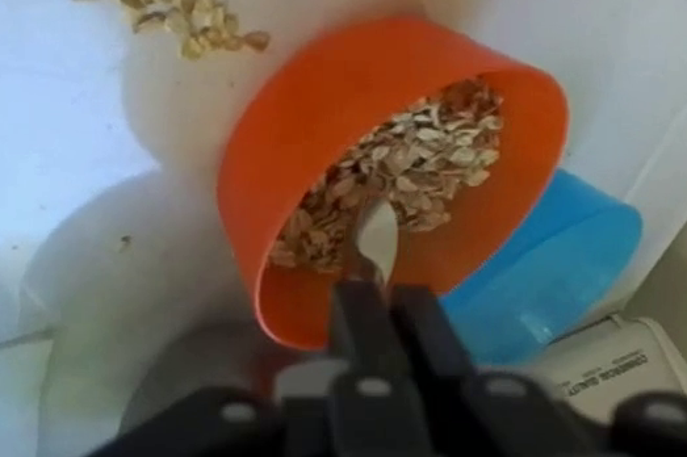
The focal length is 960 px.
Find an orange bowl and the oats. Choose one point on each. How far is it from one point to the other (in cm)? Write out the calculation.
Orange bowl: at (296, 114), depth: about 27.9 cm
Oats: at (427, 160), depth: about 32.9 cm
Offset across the image: about 5.0 cm
Depth offset = 32.9 - 27.9 = 5.0 cm
Straight-line distance = sqrt(offset across the image^2 + depth offset^2) = sqrt(5.0^2 + 5.0^2) = 7.1 cm
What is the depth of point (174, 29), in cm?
26.3
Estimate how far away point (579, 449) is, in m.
0.110
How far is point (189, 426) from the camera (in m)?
0.116
